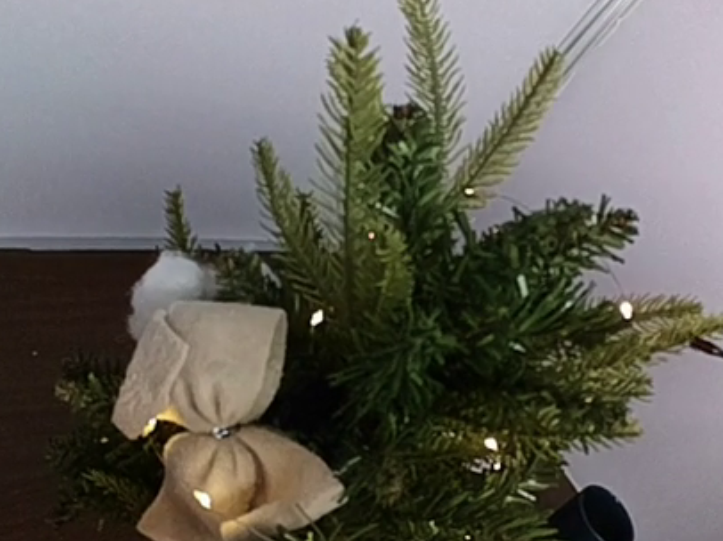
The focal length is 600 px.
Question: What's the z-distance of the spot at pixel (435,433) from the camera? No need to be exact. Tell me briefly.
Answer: The depth of the spot at pixel (435,433) is 16 centimetres.

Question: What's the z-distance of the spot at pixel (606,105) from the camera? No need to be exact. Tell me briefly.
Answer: The depth of the spot at pixel (606,105) is 80 centimetres.

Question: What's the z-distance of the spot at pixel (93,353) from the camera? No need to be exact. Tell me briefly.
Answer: The depth of the spot at pixel (93,353) is 52 centimetres.

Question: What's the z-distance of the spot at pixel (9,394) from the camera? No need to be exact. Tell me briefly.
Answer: The depth of the spot at pixel (9,394) is 44 centimetres.

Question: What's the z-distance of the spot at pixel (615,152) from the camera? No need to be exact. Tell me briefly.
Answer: The depth of the spot at pixel (615,152) is 79 centimetres.

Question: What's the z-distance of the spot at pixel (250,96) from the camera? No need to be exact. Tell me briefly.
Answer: The depth of the spot at pixel (250,96) is 64 centimetres.

